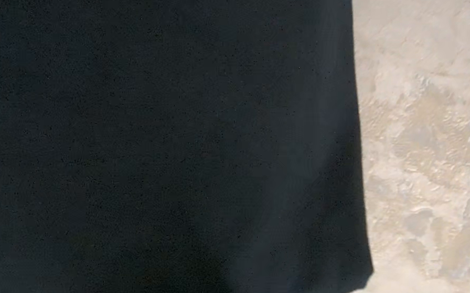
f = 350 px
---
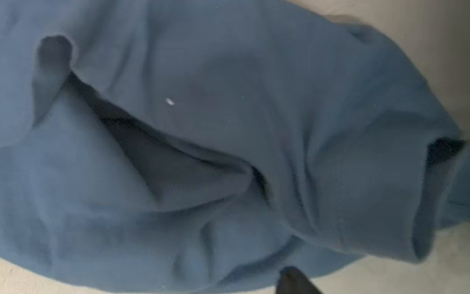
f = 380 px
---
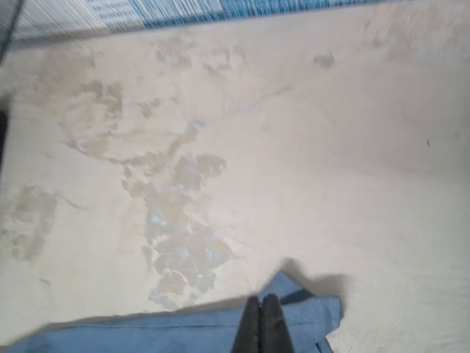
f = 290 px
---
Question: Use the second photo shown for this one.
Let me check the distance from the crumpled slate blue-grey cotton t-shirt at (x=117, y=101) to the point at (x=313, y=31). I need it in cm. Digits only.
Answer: 10.3

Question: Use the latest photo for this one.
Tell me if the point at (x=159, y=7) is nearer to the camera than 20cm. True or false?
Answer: False.

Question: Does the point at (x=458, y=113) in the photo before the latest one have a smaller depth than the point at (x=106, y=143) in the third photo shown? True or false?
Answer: True.

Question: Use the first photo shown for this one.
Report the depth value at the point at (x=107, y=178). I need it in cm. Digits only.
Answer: 12.4

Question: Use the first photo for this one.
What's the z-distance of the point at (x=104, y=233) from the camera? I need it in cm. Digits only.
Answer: 12.3

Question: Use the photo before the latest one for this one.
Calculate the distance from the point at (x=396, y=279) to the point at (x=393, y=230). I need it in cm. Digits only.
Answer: 6.2

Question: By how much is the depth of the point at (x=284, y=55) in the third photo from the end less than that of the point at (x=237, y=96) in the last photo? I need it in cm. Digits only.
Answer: 19.6

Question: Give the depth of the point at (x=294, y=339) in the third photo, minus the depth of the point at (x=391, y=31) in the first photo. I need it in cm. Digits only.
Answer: 7.3

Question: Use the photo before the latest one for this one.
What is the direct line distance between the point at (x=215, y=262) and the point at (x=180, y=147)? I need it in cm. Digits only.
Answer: 5.2

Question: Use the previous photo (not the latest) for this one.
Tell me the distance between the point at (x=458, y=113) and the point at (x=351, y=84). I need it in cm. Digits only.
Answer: 6.2

